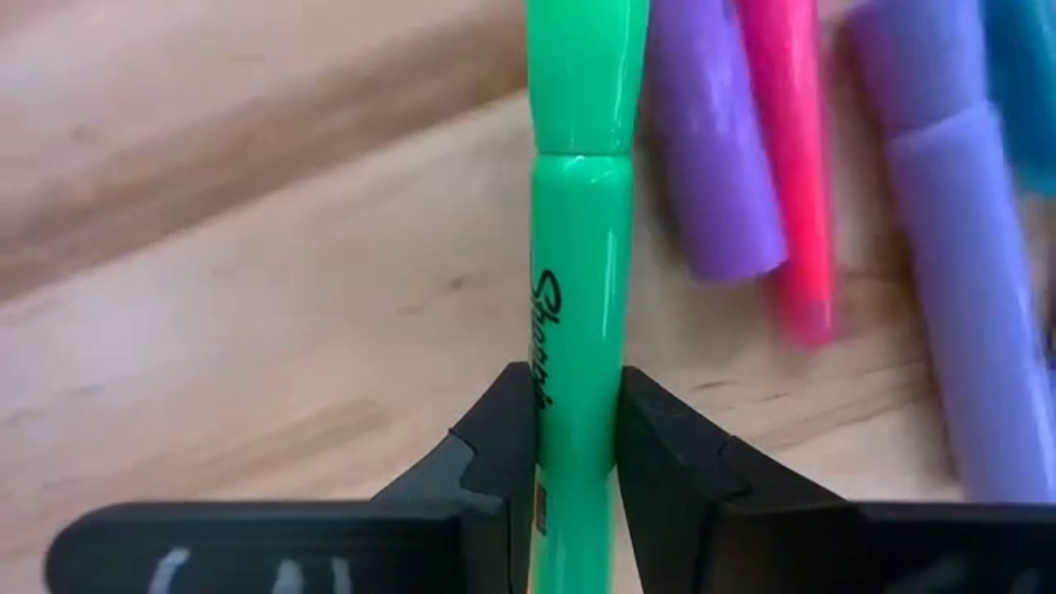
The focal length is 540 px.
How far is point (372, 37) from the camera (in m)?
0.101
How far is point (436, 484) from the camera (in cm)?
6.1
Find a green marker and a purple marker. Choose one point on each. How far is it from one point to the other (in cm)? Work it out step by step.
Green marker: pixel (584, 32), depth ≈ 7.6 cm
Purple marker: pixel (720, 180), depth ≈ 9.6 cm
Difference across the image ≈ 3.1 cm
Depth difference = 9.6 - 7.6 = 2.0 cm
Distance = sqrt(difference across the image^2 + depth difference^2) = sqrt(3.1^2 + 2.0^2) = 3.7 cm
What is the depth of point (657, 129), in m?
0.100
